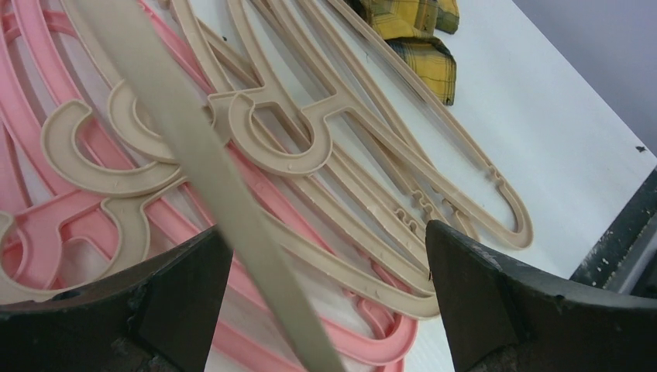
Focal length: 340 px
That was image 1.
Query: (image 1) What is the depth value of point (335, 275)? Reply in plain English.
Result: 0.228 m from the camera.
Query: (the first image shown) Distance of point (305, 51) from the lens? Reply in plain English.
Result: Its depth is about 0.309 m.
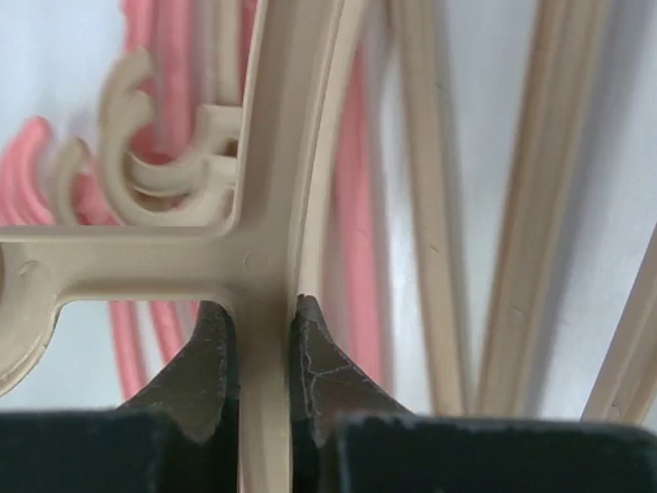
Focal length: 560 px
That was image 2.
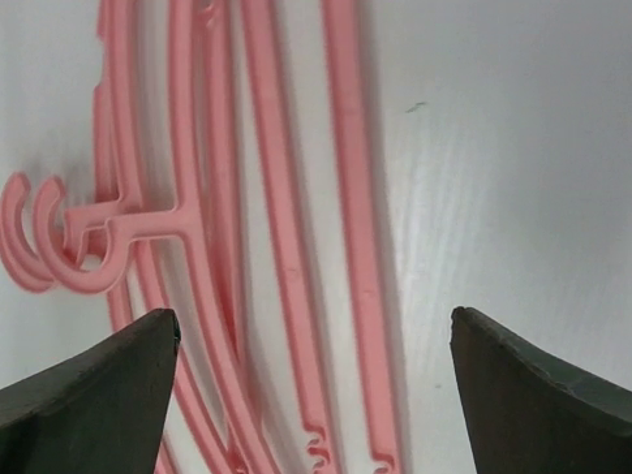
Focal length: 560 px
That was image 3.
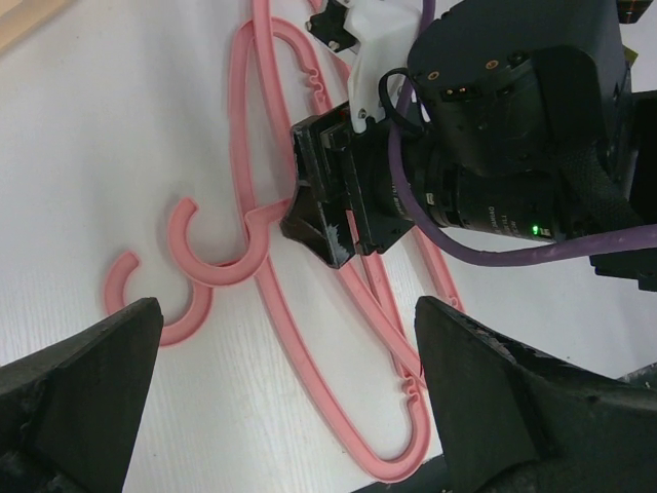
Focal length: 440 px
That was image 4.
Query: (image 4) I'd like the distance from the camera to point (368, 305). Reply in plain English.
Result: Roughly 0.388 m.
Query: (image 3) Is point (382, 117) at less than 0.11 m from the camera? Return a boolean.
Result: false
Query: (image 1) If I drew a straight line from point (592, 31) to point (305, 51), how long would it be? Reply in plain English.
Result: It comes to 0.507 m.
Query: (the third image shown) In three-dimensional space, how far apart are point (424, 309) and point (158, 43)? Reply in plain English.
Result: Looks like 0.203 m.
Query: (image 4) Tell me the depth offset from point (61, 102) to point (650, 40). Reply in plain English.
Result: by 0.356 m
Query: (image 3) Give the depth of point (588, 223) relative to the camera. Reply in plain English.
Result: Its depth is about 0.233 m.
